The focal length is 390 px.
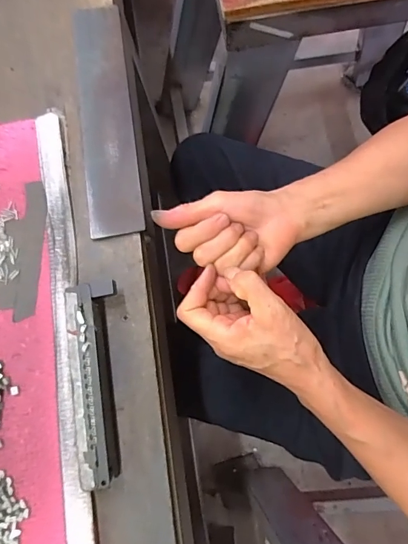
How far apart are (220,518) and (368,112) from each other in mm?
921

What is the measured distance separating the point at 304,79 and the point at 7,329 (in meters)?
1.092

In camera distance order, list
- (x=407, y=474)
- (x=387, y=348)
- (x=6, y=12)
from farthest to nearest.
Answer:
1. (x=6, y=12)
2. (x=387, y=348)
3. (x=407, y=474)

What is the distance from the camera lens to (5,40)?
0.407 m

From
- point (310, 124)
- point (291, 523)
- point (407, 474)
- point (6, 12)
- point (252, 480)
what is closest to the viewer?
point (407, 474)

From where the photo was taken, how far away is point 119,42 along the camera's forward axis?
38.9 cm

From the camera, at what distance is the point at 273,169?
0.572 m

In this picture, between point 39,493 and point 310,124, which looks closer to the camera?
point 39,493

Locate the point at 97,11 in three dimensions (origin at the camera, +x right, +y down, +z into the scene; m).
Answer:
(-0.109, -0.273, 0.397)

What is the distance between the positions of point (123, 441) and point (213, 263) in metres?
0.160

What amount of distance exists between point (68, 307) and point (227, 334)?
0.129 meters

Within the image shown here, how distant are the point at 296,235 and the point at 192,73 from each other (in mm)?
784

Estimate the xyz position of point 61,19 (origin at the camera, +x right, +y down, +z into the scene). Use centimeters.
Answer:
(-14.9, -26.9, 40.7)

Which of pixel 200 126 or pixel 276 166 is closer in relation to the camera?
pixel 276 166

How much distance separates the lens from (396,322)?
14.45 inches

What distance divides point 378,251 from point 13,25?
45.9cm

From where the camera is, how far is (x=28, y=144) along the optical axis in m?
0.368

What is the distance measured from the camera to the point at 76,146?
37.7 centimetres

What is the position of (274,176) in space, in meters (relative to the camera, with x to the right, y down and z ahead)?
(0.108, -0.146, 0.570)

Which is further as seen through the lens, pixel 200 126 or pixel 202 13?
pixel 200 126

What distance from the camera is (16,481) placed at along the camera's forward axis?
12.48 inches

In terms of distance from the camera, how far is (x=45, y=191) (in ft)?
1.179

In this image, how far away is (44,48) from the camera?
1.321ft
